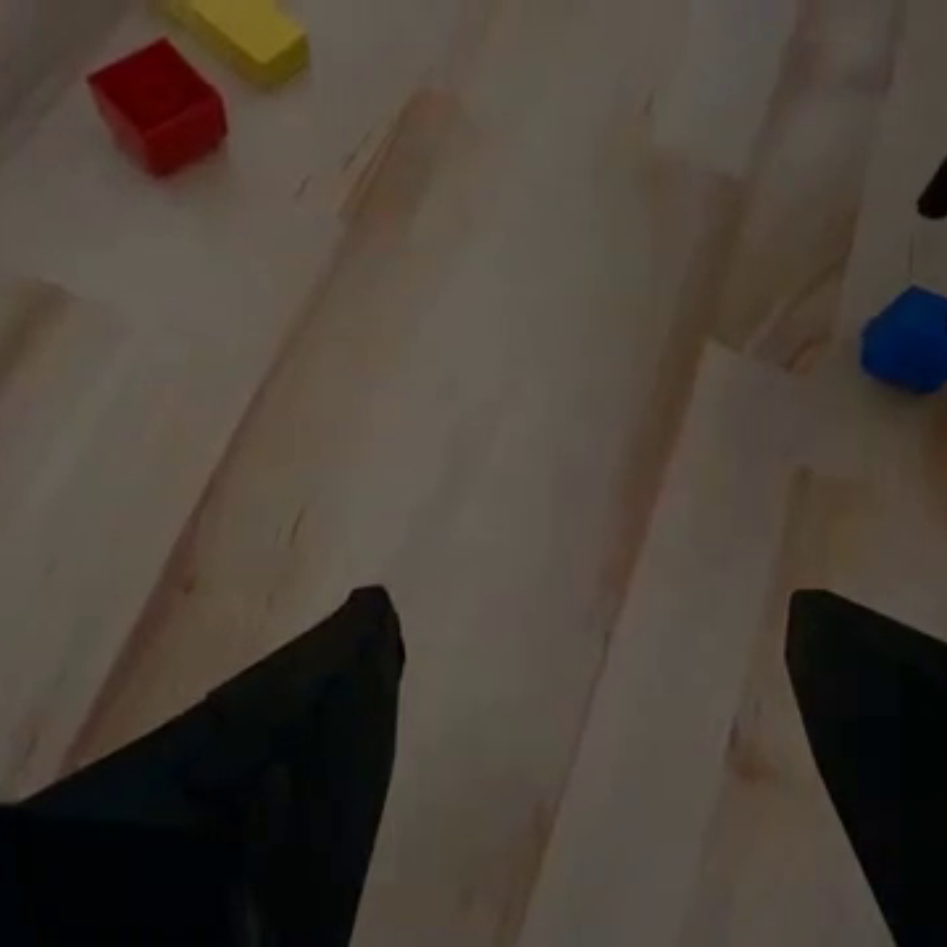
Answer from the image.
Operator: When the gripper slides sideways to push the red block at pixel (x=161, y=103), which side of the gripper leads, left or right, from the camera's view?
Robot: left
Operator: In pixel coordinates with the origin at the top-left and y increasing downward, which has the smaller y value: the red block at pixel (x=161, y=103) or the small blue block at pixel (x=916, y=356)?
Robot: the red block
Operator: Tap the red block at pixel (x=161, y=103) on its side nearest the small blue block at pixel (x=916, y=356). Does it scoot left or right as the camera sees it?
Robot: left
